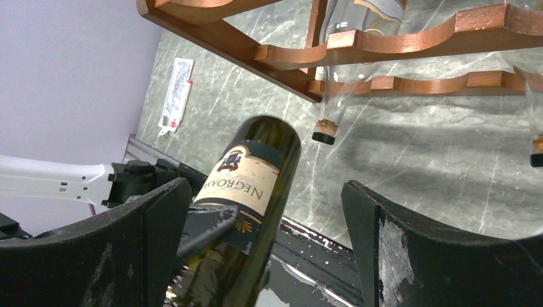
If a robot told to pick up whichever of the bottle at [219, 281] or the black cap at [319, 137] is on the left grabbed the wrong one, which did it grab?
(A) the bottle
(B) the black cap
B
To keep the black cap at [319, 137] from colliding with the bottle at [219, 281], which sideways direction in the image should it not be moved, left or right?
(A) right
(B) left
B
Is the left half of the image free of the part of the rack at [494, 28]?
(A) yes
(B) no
A
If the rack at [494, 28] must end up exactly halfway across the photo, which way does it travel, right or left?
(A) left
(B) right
A
